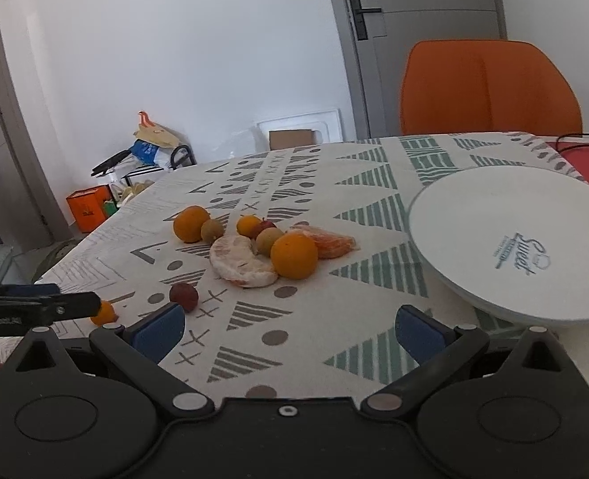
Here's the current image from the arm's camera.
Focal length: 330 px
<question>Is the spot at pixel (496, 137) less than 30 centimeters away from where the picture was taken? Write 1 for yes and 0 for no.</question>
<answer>0</answer>
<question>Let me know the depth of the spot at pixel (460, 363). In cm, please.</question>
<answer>6.8 centimeters</answer>
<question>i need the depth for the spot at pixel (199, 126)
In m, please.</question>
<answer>1.841 meters</answer>
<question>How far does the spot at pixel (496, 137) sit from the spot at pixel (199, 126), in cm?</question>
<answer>173.8 centimeters</answer>
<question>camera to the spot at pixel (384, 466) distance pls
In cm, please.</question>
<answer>4.1 centimeters</answer>
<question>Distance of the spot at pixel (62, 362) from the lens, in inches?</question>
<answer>2.4 inches</answer>
